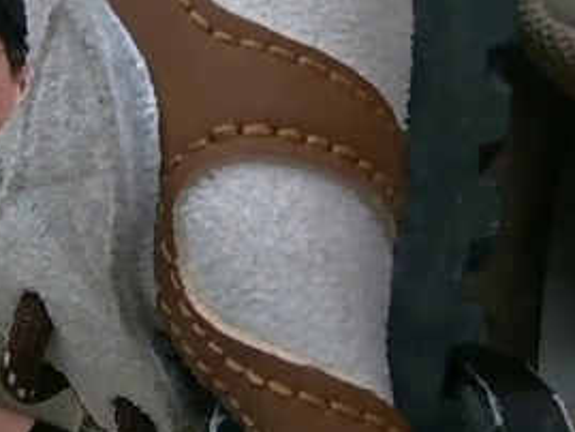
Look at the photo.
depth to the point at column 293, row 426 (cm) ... 6
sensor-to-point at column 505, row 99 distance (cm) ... 9
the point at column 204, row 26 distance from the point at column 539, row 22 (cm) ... 5
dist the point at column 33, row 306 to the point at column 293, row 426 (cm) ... 4
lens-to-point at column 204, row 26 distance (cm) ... 8
